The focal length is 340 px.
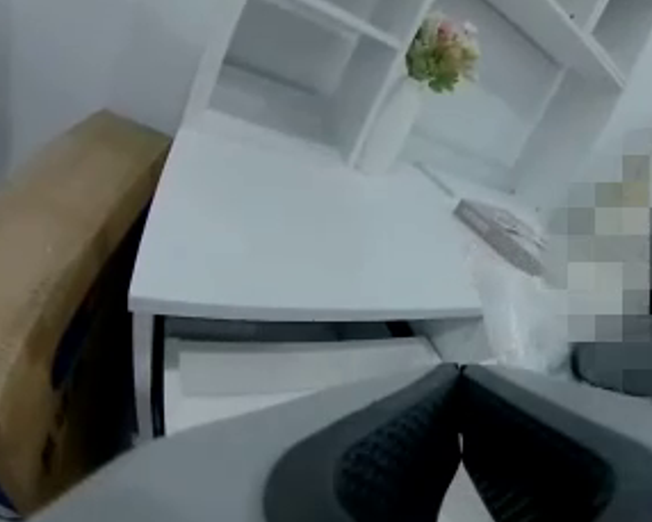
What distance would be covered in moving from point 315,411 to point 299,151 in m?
0.603

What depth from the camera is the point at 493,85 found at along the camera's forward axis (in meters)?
0.856

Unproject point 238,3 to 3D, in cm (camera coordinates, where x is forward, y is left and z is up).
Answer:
(44.4, 15.6, 36.1)

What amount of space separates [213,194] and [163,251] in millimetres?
126

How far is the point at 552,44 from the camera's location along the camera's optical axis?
0.709m

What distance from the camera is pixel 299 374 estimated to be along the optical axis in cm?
43.4

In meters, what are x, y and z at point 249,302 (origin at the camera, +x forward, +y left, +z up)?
(0.297, 0.062, -0.033)

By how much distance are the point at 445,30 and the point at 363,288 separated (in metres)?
0.487

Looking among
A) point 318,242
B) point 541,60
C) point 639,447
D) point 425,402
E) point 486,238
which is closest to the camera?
point 639,447

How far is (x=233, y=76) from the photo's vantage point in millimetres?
714

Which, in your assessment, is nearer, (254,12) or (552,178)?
(254,12)

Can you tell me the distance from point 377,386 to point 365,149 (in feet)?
2.017

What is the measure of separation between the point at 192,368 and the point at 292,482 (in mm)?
347

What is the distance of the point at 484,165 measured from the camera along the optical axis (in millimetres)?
1028

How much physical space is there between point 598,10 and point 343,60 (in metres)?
0.658

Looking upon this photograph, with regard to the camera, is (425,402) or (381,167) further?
(381,167)

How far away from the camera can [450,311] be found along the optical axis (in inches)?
15.07

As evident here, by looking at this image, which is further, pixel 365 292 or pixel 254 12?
pixel 254 12

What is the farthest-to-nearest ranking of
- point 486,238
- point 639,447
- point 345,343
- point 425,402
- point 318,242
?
1. point 486,238
2. point 345,343
3. point 318,242
4. point 425,402
5. point 639,447

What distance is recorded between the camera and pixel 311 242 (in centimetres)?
40.5

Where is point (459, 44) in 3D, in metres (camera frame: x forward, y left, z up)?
(0.523, -0.222, 0.403)

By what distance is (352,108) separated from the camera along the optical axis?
66.5 centimetres

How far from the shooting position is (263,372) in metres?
0.412
